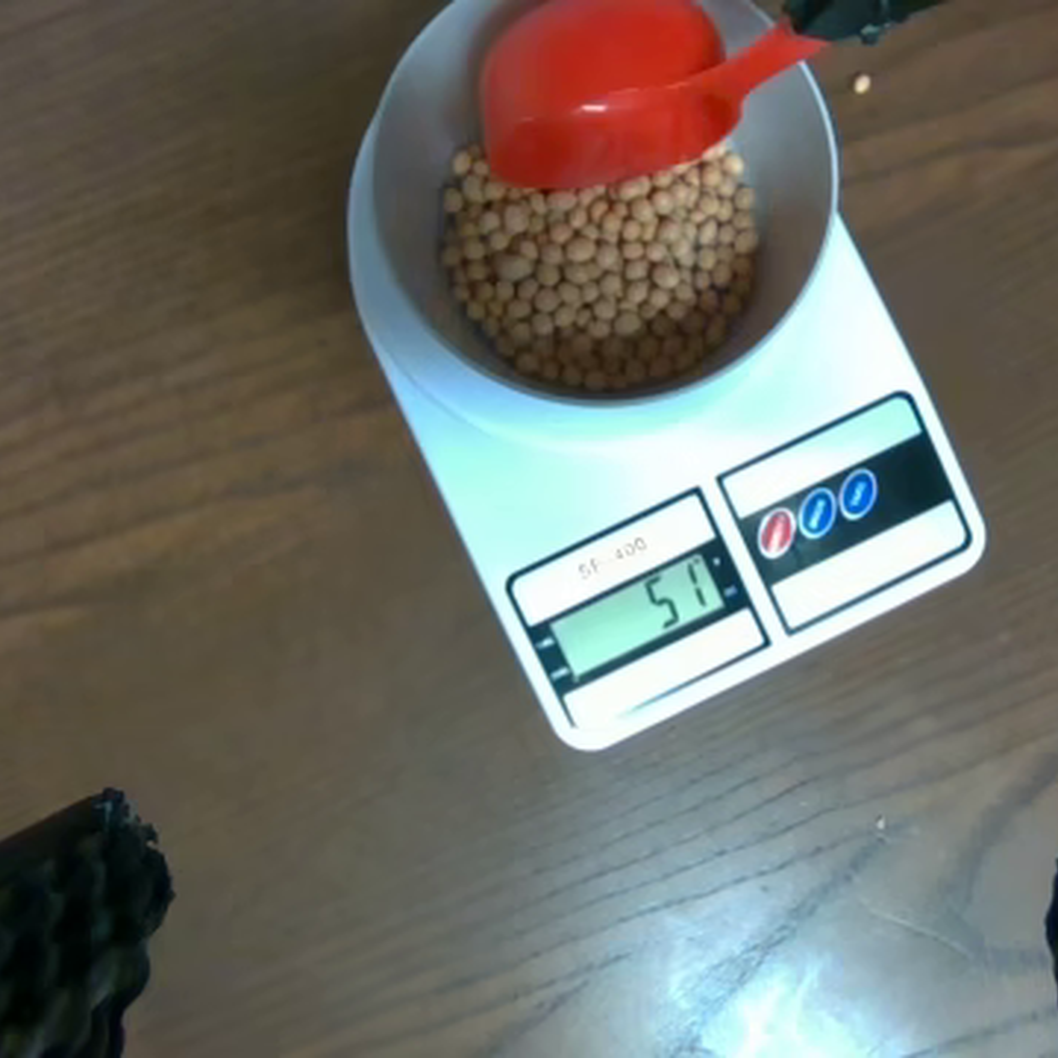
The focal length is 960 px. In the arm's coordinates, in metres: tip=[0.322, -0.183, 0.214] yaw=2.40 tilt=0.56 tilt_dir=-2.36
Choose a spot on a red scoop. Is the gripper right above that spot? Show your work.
Red scoop: pixel (612, 89)
Where the gripper would land: (594, 706)
Gap right in the image ≈ 0.002 m
Gap up in the image ≈ 0.143 m
Image right, in the arm's axes = (cos(yaw), sin(yaw)) = (cos(2.40), sin(2.40)) = (-0.737, 0.675)
Image up, in the arm's axes = (-sin(yaw), cos(yaw)) = (-0.675, -0.737)
Move = gap right × image right + gap up × image up = 0.002 × (-0.737, 0.675) + 0.143 × (-0.675, -0.737) = (-0.098, -0.104) m
Target = tip + move = (0.322, -0.183) + (-0.098, -0.104) = (0.224, -0.287) m
Length of the move = √((-0.098)² + (-0.104)²) = 0.143 m
Lined up (within 0.02 m)? 0.143 ≥ 0.02, so no
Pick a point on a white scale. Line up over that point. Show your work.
White scale: pixel (703, 524)
Where the gripper would land: (594, 706)
Gap right in the image ≈ 0.033 m
Gap up in the image ≈ 0.056 m
Image right, in the arm's axes = (cos(yaw), sin(yaw)) = (cos(2.40), sin(2.40)) = (-0.737, 0.675)
Image up, in the arm's axes = (-sin(yaw), cos(yaw)) = (-0.675, -0.737)
Move = gap right × image right + gap up × image up = 0.033 × (-0.737, 0.675) + 0.056 × (-0.675, -0.737) = (-0.062, -0.019) m
Target = tip + move = (0.322, -0.183) + (-0.062, -0.019) = (0.260, -0.202) m
Length of the move = √((-0.062)² + (-0.019)²) = 0.065 m
Already lined up (within 0.02 m)? 0.065 ≥ 0.02, so no
